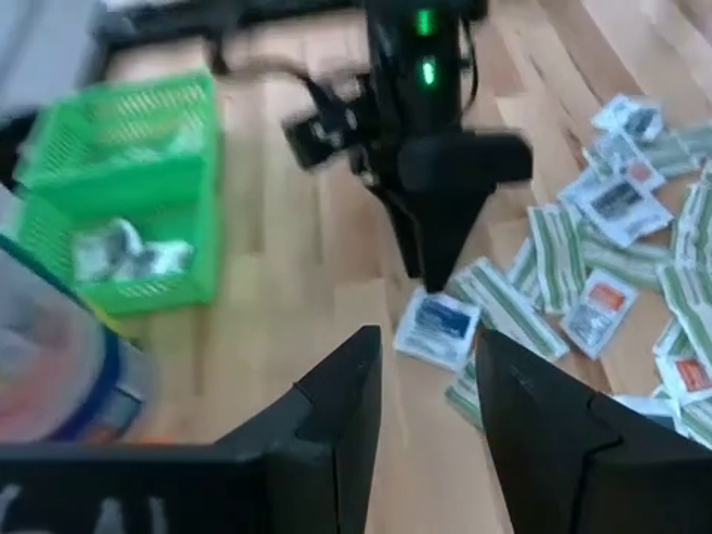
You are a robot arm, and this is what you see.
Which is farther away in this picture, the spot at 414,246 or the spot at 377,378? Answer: the spot at 414,246
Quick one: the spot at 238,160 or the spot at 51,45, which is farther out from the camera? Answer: the spot at 51,45
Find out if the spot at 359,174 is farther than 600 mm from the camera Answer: no
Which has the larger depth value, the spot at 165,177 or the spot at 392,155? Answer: the spot at 165,177
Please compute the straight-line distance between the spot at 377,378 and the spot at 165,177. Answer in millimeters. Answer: 383 mm
